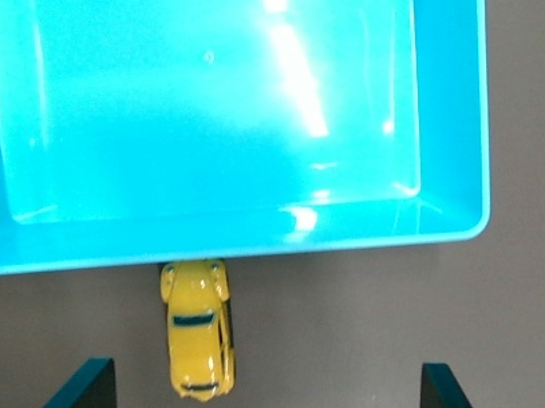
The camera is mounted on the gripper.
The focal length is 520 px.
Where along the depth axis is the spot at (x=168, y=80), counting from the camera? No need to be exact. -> Approx. 37 cm
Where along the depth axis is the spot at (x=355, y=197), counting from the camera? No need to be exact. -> Approx. 38 cm
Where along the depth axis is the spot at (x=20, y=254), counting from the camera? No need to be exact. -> Approx. 31 cm
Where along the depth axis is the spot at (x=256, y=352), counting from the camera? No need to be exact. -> Approx. 40 cm
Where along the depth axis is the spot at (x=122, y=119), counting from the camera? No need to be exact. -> Approx. 37 cm
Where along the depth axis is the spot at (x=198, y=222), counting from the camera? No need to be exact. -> Approx. 36 cm
